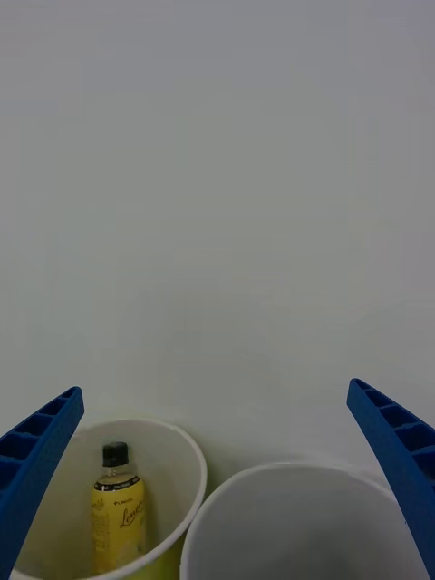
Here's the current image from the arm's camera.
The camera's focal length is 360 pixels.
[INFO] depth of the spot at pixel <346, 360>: 325 millimetres.
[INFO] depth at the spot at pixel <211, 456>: 431 millimetres.
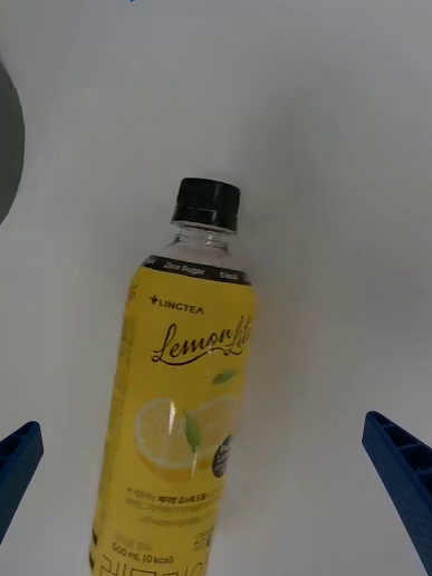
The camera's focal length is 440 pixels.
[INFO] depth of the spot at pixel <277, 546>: 239 millimetres.
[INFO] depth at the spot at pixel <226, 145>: 243 millimetres.
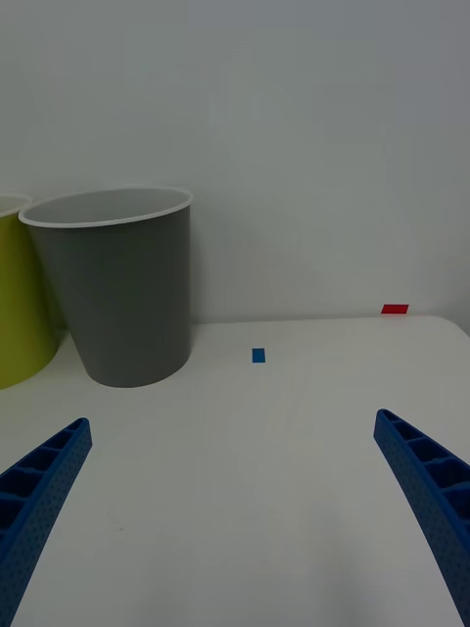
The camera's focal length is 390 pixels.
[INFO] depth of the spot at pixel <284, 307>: 668 millimetres.
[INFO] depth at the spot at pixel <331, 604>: 283 millimetres.
